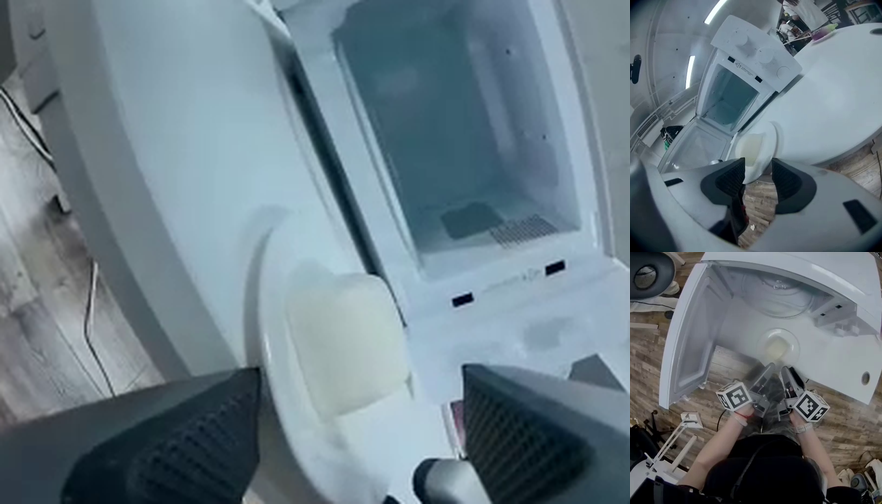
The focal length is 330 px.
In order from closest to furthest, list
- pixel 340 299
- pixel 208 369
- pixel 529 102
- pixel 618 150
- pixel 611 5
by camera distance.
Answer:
pixel 208 369, pixel 340 299, pixel 529 102, pixel 611 5, pixel 618 150

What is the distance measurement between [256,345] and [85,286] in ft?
2.860

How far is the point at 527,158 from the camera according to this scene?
375 mm

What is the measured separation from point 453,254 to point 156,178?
320 millimetres

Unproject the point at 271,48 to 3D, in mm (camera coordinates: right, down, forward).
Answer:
(-43, -179, 257)

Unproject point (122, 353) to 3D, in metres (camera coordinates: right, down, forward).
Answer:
(-0.514, 0.277, 0.824)

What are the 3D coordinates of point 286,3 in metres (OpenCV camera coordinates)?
(-0.028, -0.195, 0.215)

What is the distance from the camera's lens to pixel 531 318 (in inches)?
10.86

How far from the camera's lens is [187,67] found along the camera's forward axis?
0.123 m

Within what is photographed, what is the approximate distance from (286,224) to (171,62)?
3.73 inches

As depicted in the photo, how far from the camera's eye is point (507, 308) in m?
0.287

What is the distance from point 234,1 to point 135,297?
211 millimetres

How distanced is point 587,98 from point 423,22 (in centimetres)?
29.5

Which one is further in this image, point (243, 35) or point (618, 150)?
point (618, 150)

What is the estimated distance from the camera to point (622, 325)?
252 millimetres

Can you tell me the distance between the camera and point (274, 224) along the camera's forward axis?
165 millimetres

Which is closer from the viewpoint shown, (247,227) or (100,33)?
(100,33)

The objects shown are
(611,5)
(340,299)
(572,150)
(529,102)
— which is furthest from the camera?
(611,5)

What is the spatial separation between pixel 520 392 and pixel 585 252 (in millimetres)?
307

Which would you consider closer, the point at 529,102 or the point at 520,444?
the point at 520,444

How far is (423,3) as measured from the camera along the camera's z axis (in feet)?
1.109

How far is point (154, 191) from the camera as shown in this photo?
92 mm

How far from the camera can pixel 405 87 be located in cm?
45.6
